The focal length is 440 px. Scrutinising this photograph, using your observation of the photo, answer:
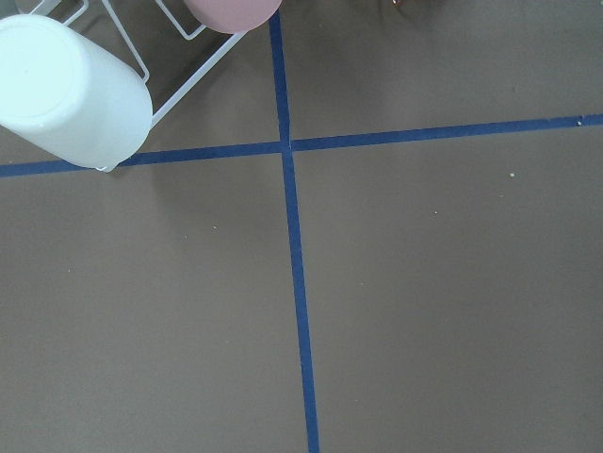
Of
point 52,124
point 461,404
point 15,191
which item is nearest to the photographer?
point 52,124

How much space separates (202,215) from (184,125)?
0.08 metres

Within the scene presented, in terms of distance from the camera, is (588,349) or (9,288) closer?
(9,288)

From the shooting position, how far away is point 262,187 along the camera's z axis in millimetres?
370

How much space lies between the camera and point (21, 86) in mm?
207

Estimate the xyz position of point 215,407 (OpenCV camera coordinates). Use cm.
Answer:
(-7.3, 15.1, 37.1)

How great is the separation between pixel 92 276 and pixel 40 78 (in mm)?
198

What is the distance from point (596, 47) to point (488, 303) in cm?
24.6

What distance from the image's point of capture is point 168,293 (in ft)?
1.21

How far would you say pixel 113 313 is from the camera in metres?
0.36

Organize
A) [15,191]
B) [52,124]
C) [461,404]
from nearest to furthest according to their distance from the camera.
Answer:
[52,124] → [15,191] → [461,404]

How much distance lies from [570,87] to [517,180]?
0.10 m

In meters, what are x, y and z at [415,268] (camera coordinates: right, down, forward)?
(0.098, 0.034, 0.379)

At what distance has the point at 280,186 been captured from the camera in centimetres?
37.1

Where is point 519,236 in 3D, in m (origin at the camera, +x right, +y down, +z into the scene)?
(0.191, 0.006, 0.384)

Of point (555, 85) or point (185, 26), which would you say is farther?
point (555, 85)

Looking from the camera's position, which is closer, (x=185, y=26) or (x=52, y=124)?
(x=52, y=124)

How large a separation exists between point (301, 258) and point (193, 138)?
135 mm

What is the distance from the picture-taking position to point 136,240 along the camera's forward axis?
36.5 centimetres

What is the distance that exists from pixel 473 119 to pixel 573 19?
12.8 centimetres

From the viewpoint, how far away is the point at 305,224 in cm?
37.2

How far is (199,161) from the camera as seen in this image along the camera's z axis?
367mm

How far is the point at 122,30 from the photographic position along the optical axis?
14.11 inches
